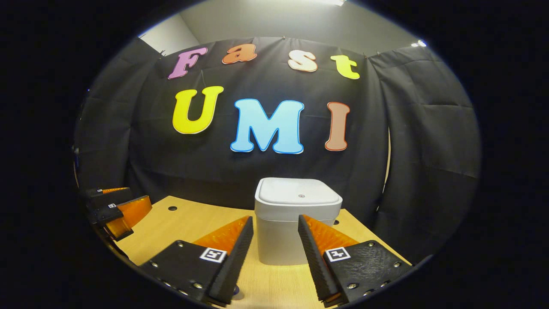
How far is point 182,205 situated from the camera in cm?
60.4

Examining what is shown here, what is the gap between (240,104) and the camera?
62.7 centimetres

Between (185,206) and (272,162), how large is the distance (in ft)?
1.872

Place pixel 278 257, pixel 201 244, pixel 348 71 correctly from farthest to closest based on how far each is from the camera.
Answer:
pixel 348 71
pixel 278 257
pixel 201 244

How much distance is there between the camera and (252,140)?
65.1 cm

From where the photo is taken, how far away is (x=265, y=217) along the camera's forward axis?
272 mm

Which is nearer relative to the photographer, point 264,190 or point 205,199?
point 264,190

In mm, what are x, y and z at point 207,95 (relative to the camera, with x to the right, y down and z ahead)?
(-362, -383, 590)

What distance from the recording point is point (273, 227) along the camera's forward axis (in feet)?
0.901

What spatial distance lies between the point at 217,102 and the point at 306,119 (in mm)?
476

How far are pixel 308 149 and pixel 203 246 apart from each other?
2.199ft

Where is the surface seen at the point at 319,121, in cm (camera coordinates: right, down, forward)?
(23.3, -22.3, 67.4)

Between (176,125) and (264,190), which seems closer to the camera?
(264,190)

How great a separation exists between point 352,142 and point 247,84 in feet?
2.315

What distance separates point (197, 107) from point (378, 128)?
1.090 m

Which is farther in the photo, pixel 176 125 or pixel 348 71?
pixel 348 71

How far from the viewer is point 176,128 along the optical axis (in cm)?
58.0

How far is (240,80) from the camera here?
24.27 inches

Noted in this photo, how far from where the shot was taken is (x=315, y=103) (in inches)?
25.95

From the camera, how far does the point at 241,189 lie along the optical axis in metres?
0.689

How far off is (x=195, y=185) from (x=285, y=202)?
0.615 metres

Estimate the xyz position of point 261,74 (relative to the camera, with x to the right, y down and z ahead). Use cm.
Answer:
(-7.7, -53.1, 62.2)

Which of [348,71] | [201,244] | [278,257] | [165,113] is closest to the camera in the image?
[201,244]
